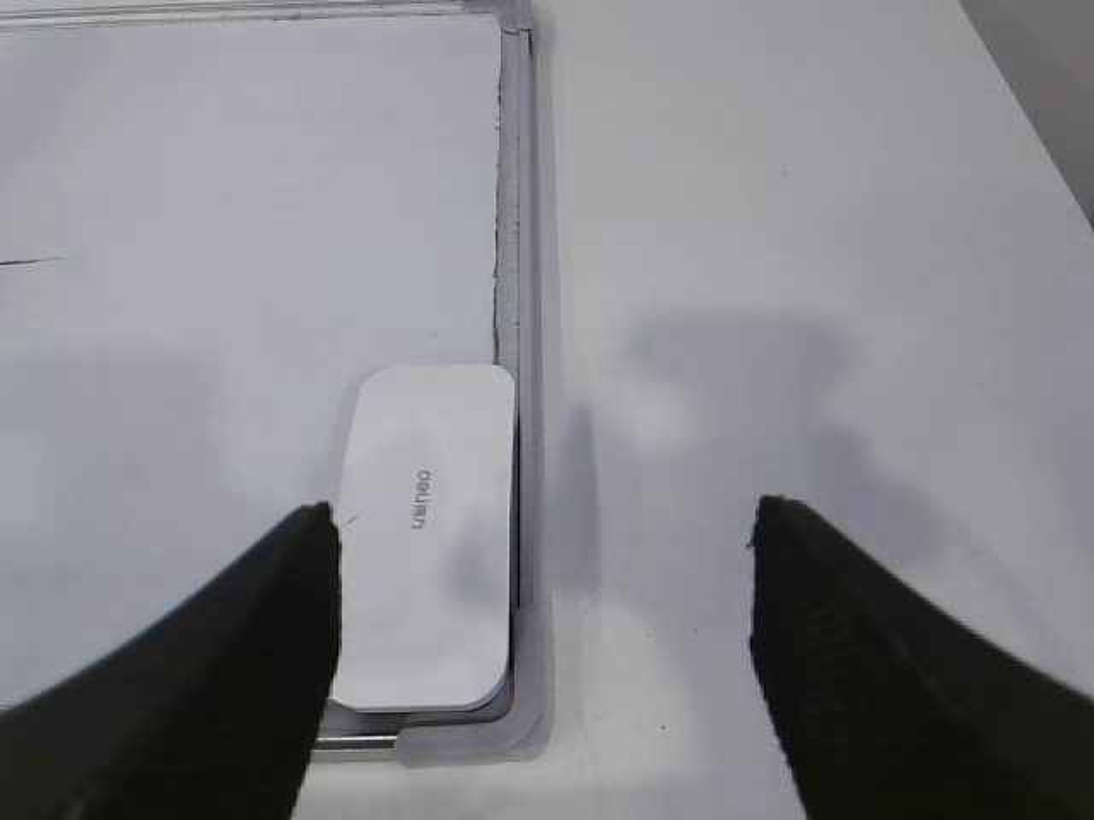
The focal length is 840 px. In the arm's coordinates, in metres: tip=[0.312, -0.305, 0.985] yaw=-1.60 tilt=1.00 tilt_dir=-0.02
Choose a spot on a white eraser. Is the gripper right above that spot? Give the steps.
White eraser: at (429, 535)
Going straight down, the gripper lands at: (539, 764)
Offset right in the image ≈ -0.036 m
Offset up in the image ≈ 0.066 m
Image right, in the arm's axes = (cos(yaw), sin(yaw)) = (cos(-1.60), sin(-1.60)) = (-0.029, -1.000)
Image up, in the arm's axes = (-sin(yaw), cos(yaw)) = (1.000, -0.029)
Move = offset right · image right + offset up · image up = -0.036 · (-0.029, -1.000) + 0.066 · (1.000, -0.029) = (0.067, 0.034) m
Target = tip + move = (0.312, -0.305) + (0.067, 0.034) = (0.379, -0.271) m
Distance to move = √(0.067² + 0.034²) = 0.075 m
Lined up (within 0.02 m)? 0.075 ≥ 0.02, so no
